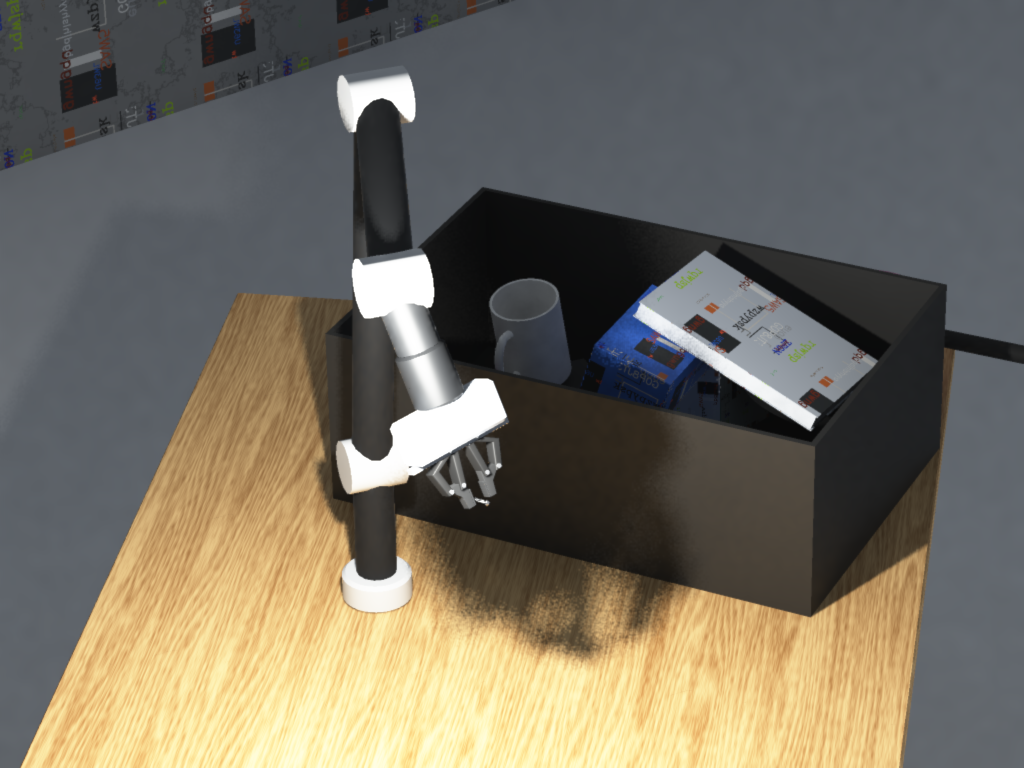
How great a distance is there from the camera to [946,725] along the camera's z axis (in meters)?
5.645

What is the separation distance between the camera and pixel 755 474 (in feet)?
13.948

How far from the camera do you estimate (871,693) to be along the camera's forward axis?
4179mm

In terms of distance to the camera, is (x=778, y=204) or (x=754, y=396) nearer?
(x=754, y=396)

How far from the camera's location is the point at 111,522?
20.224 feet

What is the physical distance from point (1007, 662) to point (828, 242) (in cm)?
134.3

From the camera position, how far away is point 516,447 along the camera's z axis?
4384 millimetres

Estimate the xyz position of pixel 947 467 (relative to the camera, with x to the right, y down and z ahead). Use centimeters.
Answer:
(69.9, 13.4, 626.5)

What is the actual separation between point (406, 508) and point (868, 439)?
54.4 centimetres

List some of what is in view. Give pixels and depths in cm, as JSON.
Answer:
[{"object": "mug", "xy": [530, 331], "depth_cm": 451.7}]

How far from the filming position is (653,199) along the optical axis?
23.267 ft

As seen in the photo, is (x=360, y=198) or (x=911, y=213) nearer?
(x=360, y=198)

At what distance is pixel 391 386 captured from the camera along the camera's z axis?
4.197 m

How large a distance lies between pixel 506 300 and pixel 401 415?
0.744 ft

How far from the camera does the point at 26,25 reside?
23.435ft

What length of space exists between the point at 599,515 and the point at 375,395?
13.24 inches

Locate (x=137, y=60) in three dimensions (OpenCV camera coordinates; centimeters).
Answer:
(-70.4, -60.8, 733.1)
